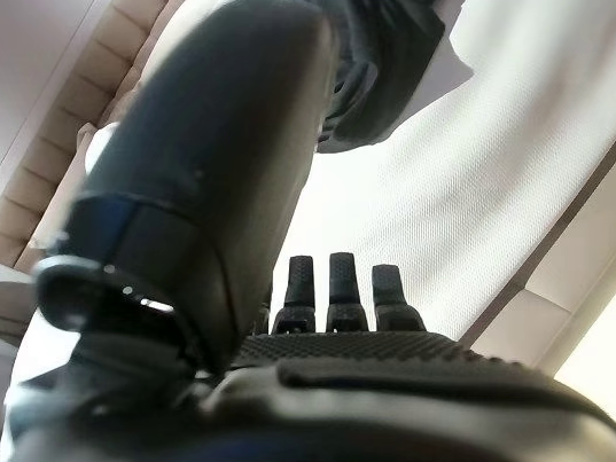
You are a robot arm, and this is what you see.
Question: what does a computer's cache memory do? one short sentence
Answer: It keeps frequently used data close to the processor so it can be accessed faster.

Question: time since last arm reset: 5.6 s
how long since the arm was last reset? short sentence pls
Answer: The arm was last reset 5.6 s ago.

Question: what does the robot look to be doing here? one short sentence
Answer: It seems to be reaching toward a dark garment on a bed, maybe to pick it up or fold it.

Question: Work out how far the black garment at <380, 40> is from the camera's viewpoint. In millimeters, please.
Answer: Roughly 396 mm.

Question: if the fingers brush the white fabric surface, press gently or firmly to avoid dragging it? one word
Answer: Gently

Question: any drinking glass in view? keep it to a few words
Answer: No, no glass visible.

